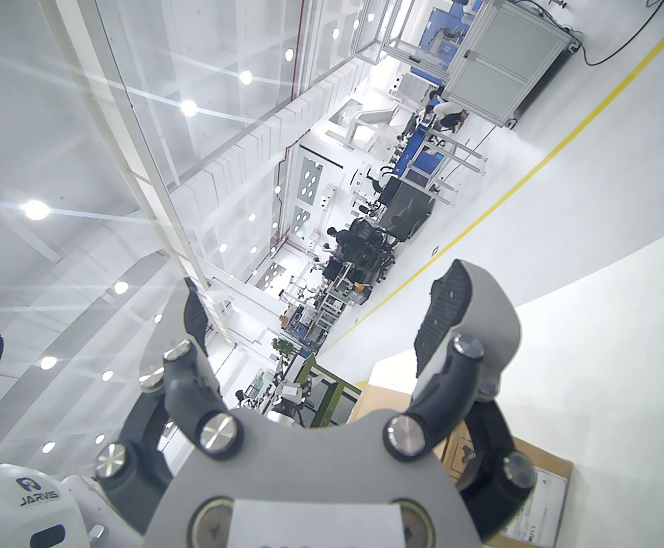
depth reading for the box at (542, 479) (cm) = 23.3
closest between point (554, 315) and point (563, 352) = point (563, 352)
depth at point (442, 420) (cm) = 6.0
